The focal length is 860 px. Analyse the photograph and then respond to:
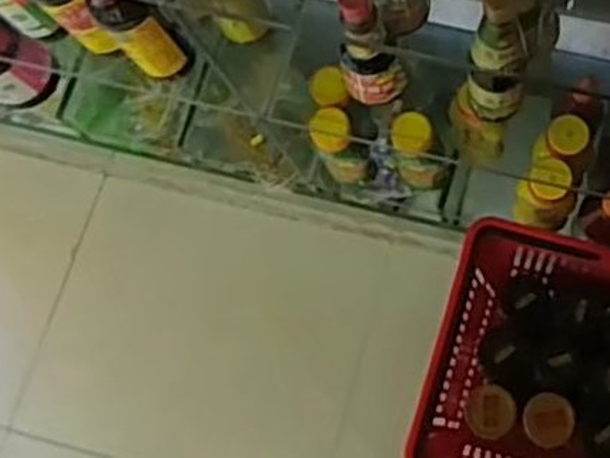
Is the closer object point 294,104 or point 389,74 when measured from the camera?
point 389,74

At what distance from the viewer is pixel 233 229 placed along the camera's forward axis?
1.83 m

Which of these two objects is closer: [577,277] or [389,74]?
[389,74]

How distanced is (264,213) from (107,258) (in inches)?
13.46

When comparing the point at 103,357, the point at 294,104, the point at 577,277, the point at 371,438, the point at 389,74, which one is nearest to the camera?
the point at 389,74

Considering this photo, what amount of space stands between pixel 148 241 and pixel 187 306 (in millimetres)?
160

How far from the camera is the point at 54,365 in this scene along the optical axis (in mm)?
1899

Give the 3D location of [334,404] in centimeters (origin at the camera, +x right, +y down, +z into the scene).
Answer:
(6.4, 33.4, 173.4)

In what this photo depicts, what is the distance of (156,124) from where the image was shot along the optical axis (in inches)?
63.96

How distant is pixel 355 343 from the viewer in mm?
1737

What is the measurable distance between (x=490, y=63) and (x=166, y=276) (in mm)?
1183

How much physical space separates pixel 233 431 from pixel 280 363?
0.15m

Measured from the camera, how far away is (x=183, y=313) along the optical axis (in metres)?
1.85

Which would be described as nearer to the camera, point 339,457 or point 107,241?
point 339,457

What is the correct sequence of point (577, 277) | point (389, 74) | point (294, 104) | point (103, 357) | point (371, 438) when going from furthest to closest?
point (103, 357), point (371, 438), point (294, 104), point (577, 277), point (389, 74)

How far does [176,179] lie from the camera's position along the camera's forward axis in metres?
1.84

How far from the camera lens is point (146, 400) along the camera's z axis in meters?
1.83

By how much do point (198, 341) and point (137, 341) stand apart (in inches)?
4.98

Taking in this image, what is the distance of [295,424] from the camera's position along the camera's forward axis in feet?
5.74

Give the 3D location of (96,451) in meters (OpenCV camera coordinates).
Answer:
(-0.393, 0.422, 1.832)

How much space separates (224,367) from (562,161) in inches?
37.77

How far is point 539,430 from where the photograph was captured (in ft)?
3.62

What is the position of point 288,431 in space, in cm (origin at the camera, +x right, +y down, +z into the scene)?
(-2.3, 38.4, 175.1)
